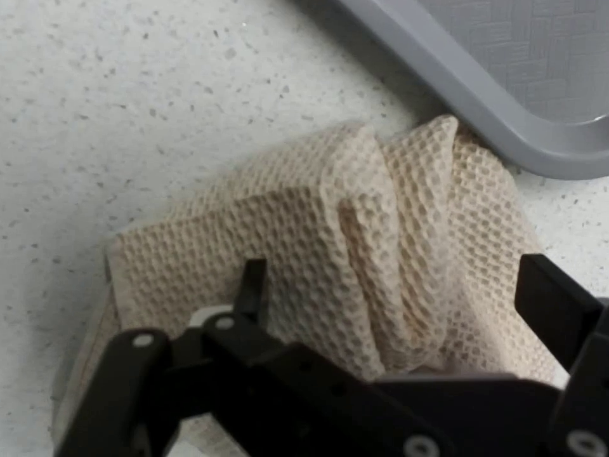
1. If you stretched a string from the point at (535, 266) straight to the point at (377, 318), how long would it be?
about 5.3 cm
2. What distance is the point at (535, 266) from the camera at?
about 14.7 cm
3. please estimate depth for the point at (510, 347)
about 20.5 cm
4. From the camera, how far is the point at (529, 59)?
about 18.6 cm
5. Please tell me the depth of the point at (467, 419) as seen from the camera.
about 8.3 cm
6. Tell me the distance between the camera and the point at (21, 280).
about 21.7 cm
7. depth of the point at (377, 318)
about 16.0 cm
